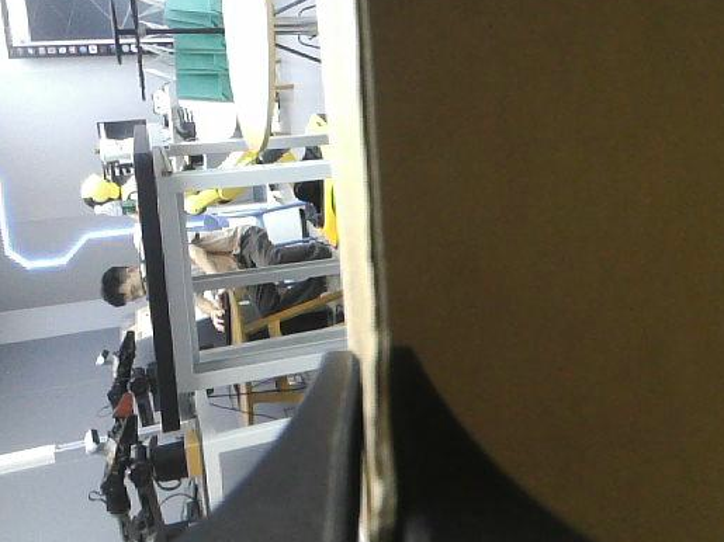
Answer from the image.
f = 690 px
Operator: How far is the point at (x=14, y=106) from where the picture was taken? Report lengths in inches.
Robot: 187.7 in.
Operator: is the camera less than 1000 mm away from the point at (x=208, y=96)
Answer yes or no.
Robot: No.
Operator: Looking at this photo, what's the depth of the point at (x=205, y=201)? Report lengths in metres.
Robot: 3.580 m.
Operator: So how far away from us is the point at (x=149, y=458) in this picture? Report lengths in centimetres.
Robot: 194.8 cm.
